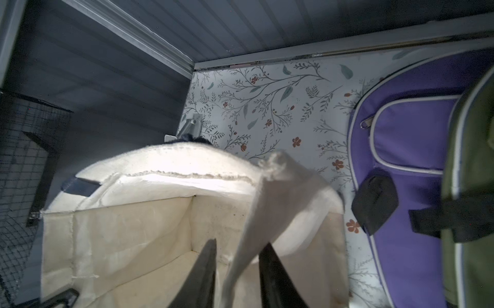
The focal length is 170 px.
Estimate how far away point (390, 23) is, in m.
0.26
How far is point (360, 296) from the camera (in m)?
0.22
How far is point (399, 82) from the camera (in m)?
0.21
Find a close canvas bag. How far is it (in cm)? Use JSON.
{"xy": [134, 216], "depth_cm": 27.5}
